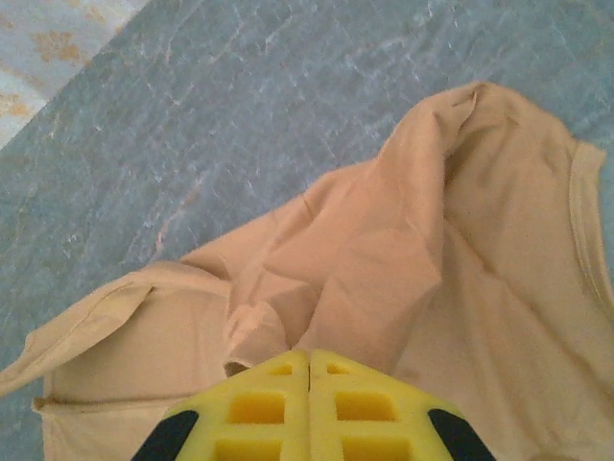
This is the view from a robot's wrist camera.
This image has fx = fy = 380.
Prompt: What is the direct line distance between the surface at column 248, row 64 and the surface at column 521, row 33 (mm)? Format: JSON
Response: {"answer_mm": 216}

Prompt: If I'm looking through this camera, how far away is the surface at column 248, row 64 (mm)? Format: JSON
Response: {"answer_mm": 336}

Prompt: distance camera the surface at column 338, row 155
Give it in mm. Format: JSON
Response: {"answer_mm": 281}

